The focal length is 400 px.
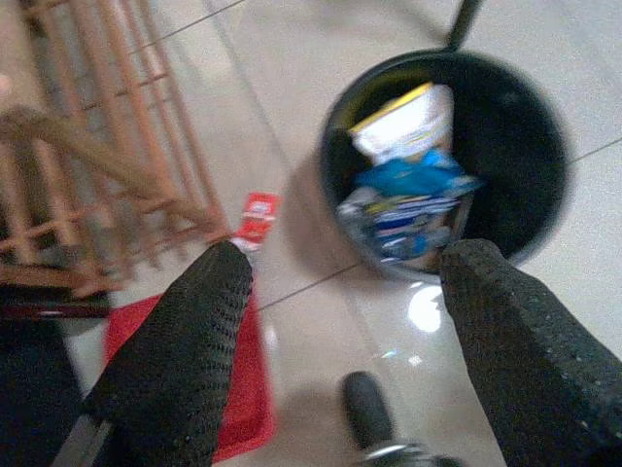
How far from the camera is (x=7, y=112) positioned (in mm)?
212

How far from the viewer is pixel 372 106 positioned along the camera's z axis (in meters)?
0.473

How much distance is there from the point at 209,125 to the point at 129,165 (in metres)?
0.405

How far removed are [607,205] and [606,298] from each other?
0.483 ft

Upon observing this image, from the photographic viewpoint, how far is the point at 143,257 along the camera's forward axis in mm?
669

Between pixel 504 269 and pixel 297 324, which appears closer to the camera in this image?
pixel 504 269

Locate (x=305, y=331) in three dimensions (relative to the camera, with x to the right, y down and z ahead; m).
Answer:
(-0.013, 0.159, 0.641)

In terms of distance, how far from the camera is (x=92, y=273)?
59.1 centimetres

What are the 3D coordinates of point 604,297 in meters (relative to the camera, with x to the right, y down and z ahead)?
(0.451, 0.097, 0.599)

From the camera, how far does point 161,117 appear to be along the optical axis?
70.8cm

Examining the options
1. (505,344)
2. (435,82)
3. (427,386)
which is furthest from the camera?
(427,386)

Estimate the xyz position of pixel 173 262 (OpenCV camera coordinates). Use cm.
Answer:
(-24.0, 4.8, 66.9)

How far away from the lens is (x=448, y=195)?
49.8cm

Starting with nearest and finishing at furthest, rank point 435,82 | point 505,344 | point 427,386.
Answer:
point 505,344 < point 435,82 < point 427,386

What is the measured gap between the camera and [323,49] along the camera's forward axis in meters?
0.731

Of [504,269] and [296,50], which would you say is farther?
[296,50]

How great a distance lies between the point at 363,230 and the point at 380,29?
1.439 ft

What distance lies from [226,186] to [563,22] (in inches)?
26.06

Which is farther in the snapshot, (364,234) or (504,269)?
(364,234)

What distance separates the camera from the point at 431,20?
703mm

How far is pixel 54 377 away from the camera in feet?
1.922

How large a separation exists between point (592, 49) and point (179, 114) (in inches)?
29.02

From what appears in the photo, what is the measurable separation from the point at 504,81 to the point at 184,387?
46.7cm
